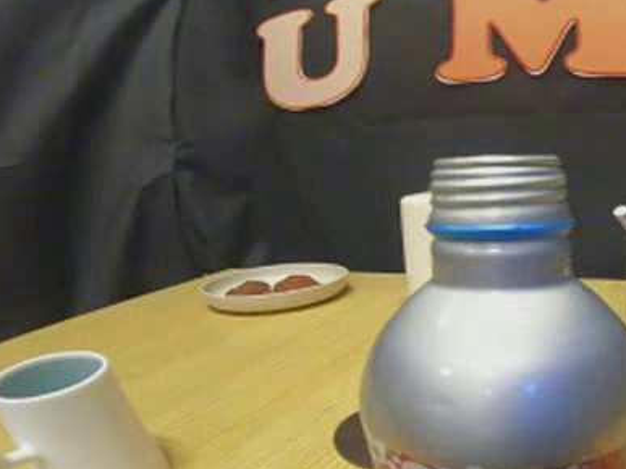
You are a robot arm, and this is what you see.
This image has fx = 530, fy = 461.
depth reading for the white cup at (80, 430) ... 21.8 cm
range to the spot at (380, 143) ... 89.2 cm
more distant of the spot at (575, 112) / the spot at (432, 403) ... the spot at (575, 112)
